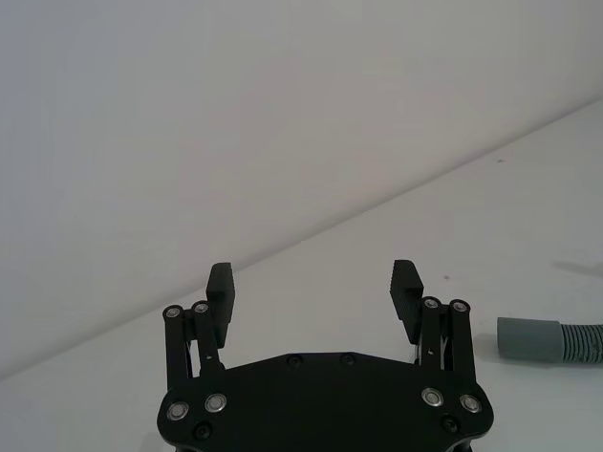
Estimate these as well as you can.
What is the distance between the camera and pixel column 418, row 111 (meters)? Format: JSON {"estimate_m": 0.448}
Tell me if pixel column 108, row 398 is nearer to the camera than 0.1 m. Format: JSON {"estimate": false}
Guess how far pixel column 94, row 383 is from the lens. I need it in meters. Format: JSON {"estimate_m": 0.271}
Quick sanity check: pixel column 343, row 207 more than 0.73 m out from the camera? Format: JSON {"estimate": false}
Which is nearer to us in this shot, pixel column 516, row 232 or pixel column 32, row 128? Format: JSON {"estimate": "pixel column 32, row 128"}
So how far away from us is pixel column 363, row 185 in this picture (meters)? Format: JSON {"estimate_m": 0.448}
